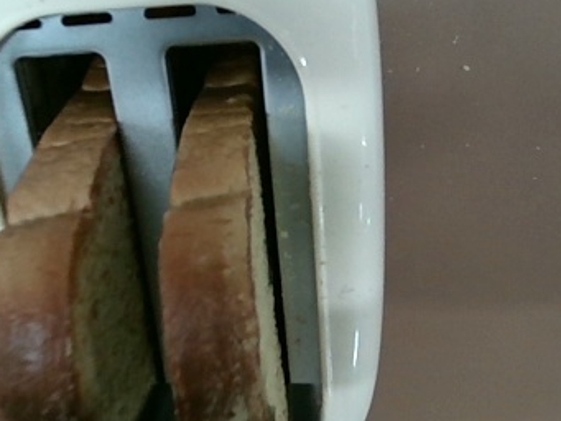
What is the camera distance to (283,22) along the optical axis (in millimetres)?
160

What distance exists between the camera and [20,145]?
0.179m

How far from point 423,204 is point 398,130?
0.152 feet

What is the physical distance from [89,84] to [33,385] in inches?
3.71

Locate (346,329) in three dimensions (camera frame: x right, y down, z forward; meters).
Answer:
(0.020, 0.037, 0.201)

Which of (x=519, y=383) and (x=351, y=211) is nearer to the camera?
(x=351, y=211)

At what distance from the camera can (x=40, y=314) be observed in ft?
0.428

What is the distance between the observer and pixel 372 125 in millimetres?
179

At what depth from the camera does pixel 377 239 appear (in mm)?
195

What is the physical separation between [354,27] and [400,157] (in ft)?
0.614

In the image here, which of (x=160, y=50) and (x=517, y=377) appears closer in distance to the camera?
(x=160, y=50)

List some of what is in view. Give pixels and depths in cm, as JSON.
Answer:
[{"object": "bread slice", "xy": [221, 319], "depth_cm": 12.4}]

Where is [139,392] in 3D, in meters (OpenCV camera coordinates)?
(-0.040, 0.052, 0.183)

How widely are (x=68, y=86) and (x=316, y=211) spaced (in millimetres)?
85

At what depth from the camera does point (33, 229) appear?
0.139m

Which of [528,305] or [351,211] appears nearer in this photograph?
[351,211]

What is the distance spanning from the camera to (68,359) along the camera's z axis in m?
0.132

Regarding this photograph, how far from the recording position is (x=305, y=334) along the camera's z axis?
0.201m
